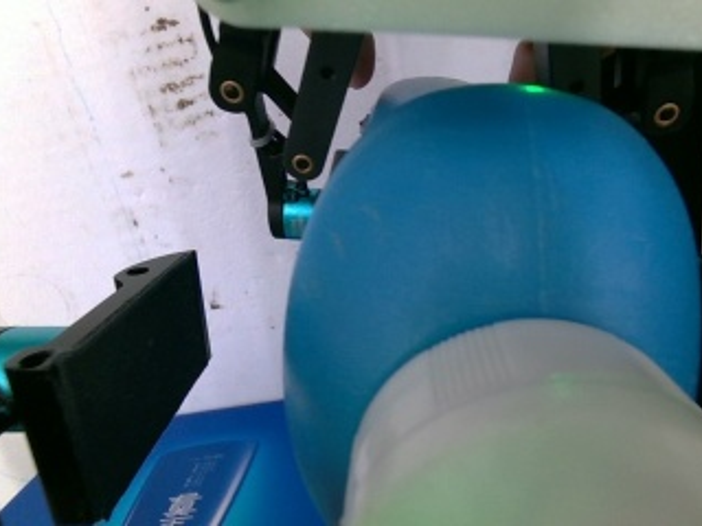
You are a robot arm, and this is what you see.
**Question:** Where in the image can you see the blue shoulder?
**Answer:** [494, 253]

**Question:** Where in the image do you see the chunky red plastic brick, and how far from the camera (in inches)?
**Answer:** not in frame

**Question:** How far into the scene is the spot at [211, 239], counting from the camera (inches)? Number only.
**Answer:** 12.9

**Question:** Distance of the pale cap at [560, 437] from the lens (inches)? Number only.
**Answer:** 1.7

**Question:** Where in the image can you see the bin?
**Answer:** bin not found

